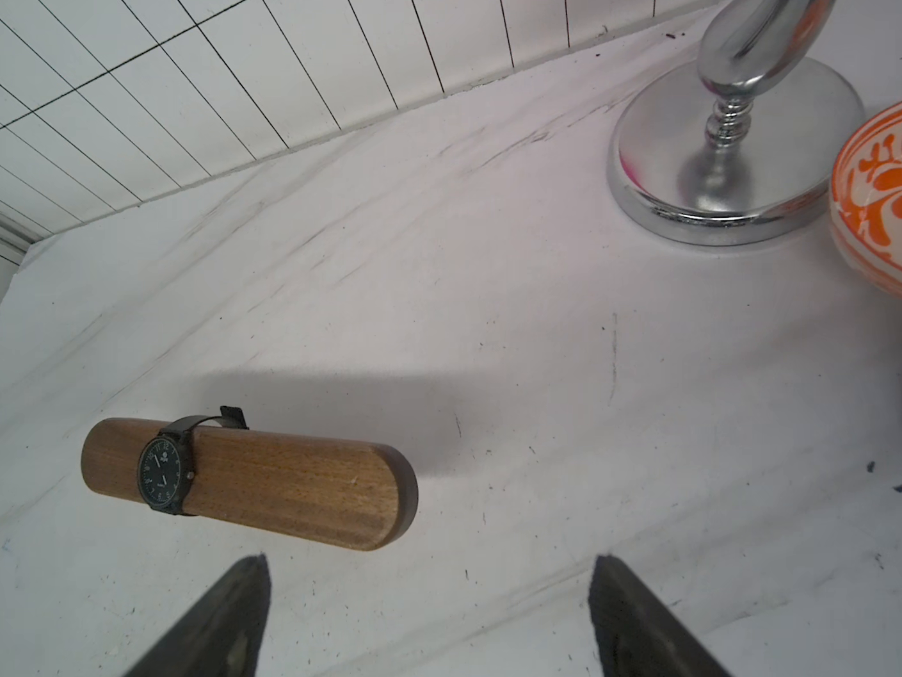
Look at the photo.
how far away is the watch at column 165, row 460 from the camera in this shot
Answer:
10.5 inches.
From the wrist camera view, is the watch at column 165, row 460 on the gripper's left side? Answer yes or no.
Answer:
Yes.
